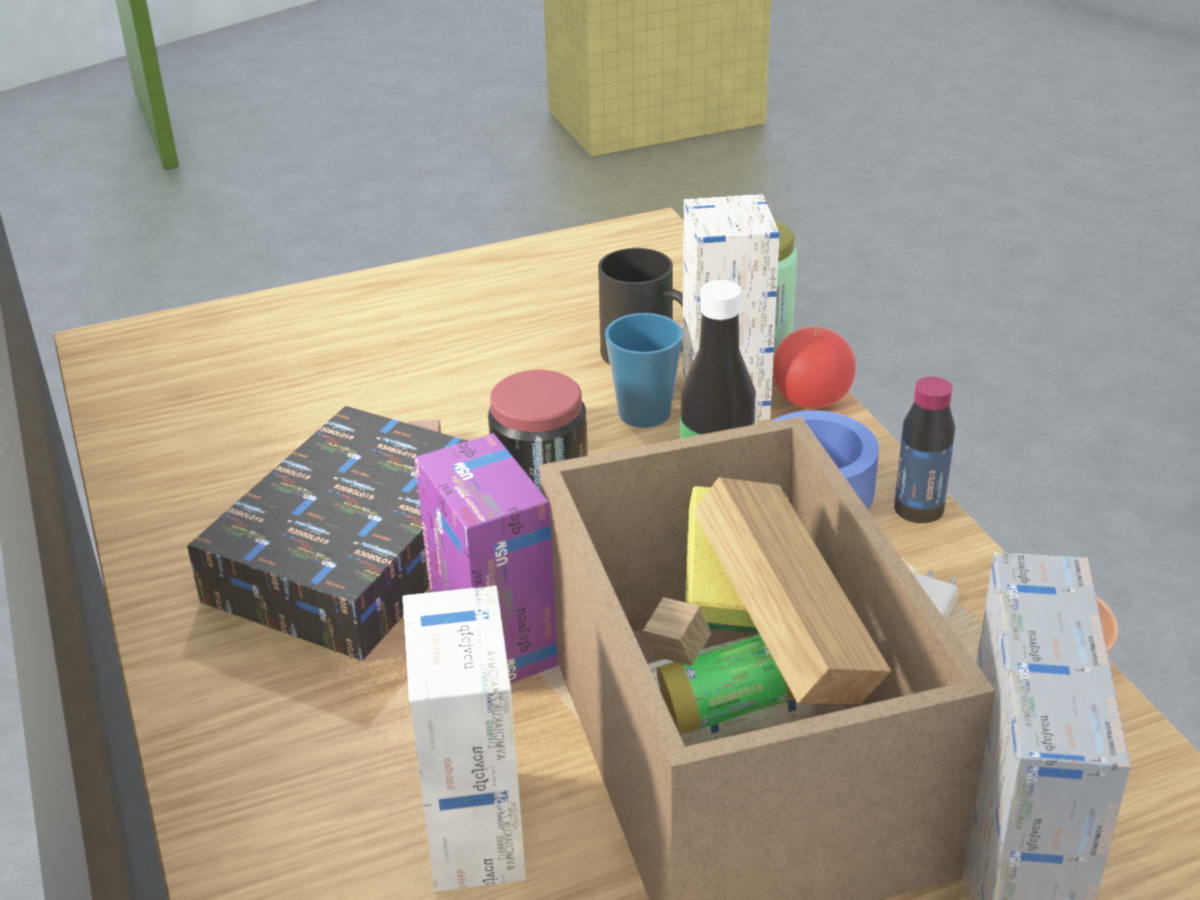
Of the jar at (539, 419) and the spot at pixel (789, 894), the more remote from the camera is the jar at (539, 419).
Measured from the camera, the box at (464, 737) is 0.9 meters away.
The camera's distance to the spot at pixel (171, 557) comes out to 1.3 meters.
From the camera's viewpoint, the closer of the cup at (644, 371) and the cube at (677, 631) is the cube.
